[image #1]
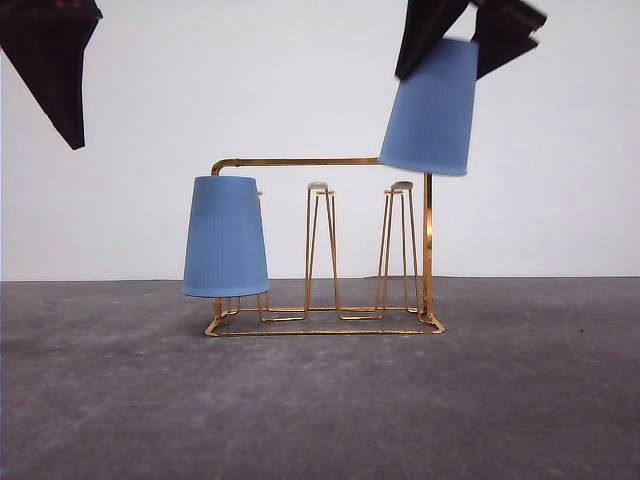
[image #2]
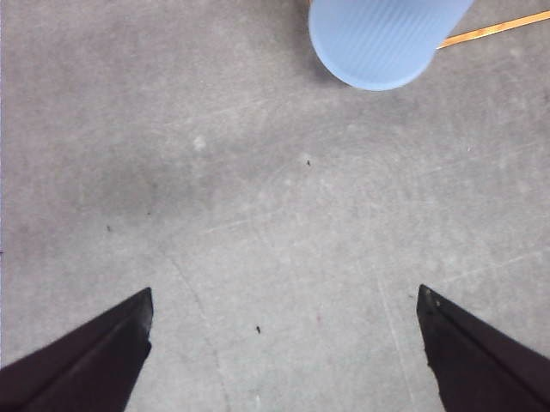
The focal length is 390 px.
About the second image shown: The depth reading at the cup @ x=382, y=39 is 21 centimeters.
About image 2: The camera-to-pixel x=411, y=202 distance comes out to 29 centimeters.
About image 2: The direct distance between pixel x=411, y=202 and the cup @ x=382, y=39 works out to 13 centimeters.
